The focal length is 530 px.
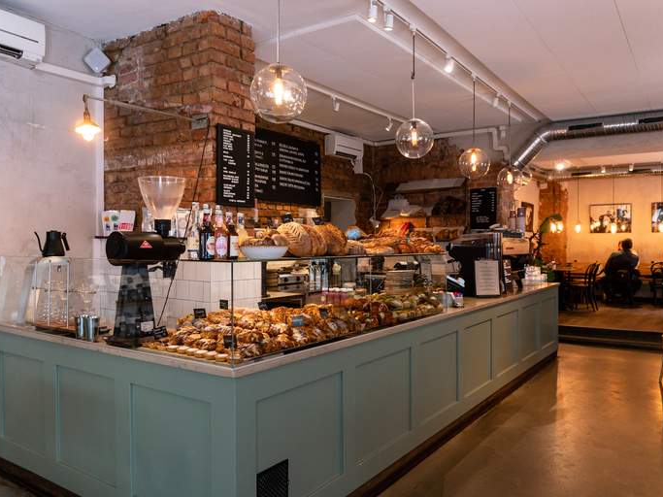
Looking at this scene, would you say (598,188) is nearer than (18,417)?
No

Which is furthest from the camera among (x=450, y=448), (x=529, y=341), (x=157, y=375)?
(x=529, y=341)

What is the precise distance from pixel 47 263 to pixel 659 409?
16.0 feet

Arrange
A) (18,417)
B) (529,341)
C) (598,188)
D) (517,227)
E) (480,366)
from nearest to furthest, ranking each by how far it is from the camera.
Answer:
(18,417) < (480,366) < (529,341) < (517,227) < (598,188)

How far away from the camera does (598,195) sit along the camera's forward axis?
43.1 feet

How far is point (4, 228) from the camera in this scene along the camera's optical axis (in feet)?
13.3

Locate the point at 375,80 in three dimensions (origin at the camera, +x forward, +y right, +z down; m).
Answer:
(5.70, 0.47, -1.80)

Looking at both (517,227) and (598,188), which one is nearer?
(517,227)

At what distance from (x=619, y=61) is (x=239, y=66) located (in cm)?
377

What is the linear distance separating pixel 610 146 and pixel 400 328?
6300 millimetres

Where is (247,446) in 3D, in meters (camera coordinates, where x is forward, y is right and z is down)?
(2.19, -0.35, 0.81)

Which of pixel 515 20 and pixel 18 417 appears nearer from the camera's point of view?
pixel 18 417

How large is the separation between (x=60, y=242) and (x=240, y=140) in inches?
59.3

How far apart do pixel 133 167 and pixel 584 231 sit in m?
11.9

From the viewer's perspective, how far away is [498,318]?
190 inches

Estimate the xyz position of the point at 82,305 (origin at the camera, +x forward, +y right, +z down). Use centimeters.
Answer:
(286, -133, 30)

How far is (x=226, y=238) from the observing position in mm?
2491

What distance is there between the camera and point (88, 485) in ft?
8.87

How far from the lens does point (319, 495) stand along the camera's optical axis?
2.60 metres

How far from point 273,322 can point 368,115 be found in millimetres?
5189

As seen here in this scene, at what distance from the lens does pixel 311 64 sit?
205 inches

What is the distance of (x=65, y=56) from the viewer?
4.36m

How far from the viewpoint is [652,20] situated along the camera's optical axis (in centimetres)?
431
